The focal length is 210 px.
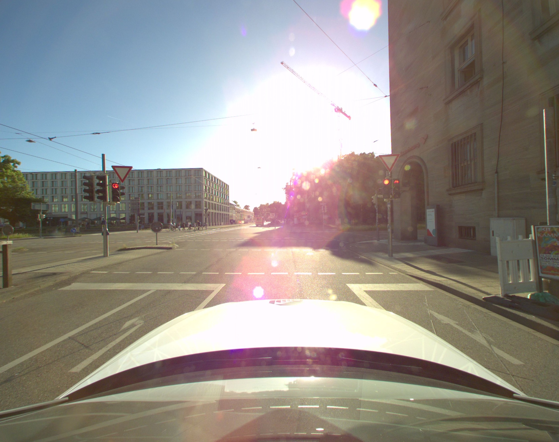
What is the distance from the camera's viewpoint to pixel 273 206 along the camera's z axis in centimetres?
7988

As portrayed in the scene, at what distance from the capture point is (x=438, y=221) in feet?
32.0

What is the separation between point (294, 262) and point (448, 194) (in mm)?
7759

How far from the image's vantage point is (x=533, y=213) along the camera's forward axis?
627cm

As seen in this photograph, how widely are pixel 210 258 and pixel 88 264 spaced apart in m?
4.16

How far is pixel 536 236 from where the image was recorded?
11.9ft

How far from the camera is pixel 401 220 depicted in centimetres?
1355

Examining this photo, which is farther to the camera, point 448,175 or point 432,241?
point 432,241

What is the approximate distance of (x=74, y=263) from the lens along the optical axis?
24.8 feet

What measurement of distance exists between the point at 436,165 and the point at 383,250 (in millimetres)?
4876

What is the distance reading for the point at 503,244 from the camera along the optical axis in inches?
145

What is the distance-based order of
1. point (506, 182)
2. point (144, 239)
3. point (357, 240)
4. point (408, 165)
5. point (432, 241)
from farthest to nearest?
point (144, 239) → point (357, 240) → point (408, 165) → point (432, 241) → point (506, 182)

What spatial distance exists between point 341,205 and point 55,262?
41587 millimetres

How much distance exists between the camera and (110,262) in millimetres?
7958

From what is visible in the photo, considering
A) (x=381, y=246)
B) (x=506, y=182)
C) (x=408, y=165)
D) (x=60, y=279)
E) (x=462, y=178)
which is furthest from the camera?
(x=408, y=165)

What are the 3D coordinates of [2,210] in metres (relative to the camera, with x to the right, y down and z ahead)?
(-49.88, -1.56, 37.20)

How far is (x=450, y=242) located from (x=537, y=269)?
6.64 m

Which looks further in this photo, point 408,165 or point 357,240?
point 357,240

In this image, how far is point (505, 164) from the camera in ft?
23.2

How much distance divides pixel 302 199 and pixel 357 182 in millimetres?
11710

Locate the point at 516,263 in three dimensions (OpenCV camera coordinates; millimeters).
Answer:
(4101, 759, 3675)

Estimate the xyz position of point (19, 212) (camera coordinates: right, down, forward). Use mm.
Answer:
(-46772, -1303, 37141)
